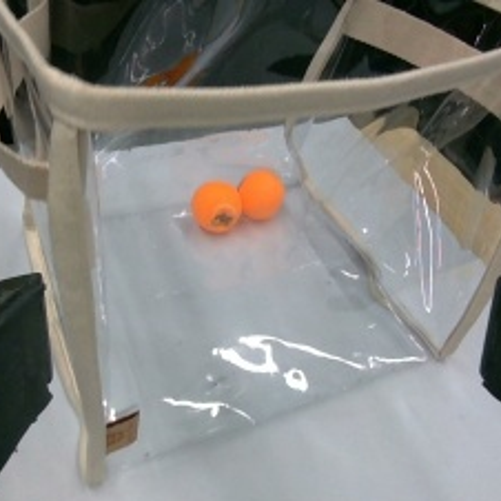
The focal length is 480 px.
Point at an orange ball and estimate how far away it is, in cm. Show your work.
Position in the image: (260, 187)
Edges: (262, 169), (262, 220)
Span in the image = 220 − 169 = 51 px
Real span ≈ 4.1 cm
Distance from the camera = focal length × real span ÷ span in the image = 480 × 4.1 ÷ 51 = 38.6 cm
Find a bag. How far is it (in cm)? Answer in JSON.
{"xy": [393, 100], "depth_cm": 15.0}
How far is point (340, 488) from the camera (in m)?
0.27
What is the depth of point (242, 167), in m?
0.45
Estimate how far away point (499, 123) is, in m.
0.30
